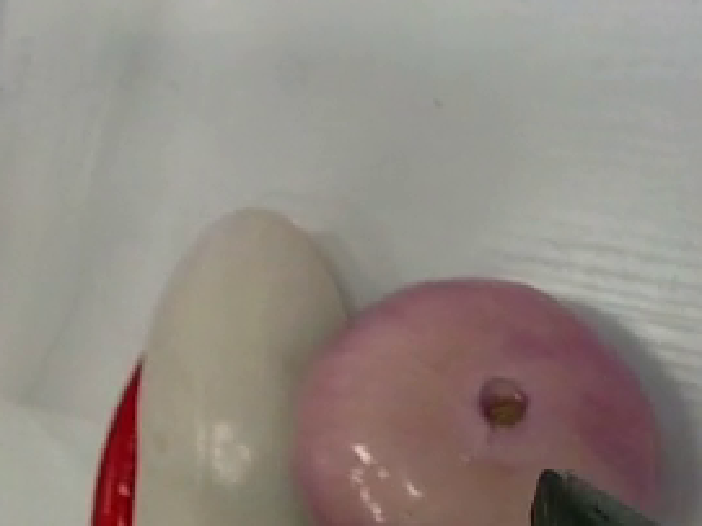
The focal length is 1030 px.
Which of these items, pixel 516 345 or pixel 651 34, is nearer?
pixel 516 345

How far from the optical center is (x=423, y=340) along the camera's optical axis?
21.3 cm

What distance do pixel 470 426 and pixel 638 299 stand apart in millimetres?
66

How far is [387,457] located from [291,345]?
53 mm

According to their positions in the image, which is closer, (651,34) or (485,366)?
(485,366)

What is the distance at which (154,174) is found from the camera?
12.62 inches

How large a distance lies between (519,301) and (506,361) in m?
0.02

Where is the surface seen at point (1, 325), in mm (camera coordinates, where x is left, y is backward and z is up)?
(121, -346, -21)

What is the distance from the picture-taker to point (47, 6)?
1.151 ft

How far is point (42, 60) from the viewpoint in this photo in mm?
350

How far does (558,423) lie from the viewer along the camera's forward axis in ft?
0.66

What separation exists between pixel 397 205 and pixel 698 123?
0.252 feet

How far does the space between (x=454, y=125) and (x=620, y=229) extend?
0.05 m

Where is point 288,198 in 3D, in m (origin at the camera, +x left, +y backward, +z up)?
(0.018, -0.295, 0.018)

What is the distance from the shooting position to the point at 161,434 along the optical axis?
252mm

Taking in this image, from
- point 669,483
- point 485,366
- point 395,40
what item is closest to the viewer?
point 485,366

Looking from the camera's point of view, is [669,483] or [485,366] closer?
[485,366]

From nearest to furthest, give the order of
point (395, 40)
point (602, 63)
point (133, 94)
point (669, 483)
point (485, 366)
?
point (485, 366), point (669, 483), point (602, 63), point (395, 40), point (133, 94)

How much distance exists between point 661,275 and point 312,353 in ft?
0.28

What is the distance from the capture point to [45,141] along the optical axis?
345 mm

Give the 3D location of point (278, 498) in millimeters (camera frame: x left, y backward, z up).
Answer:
(17, -239, -56)

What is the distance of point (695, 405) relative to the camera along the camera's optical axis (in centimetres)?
23.6

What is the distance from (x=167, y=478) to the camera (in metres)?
0.25
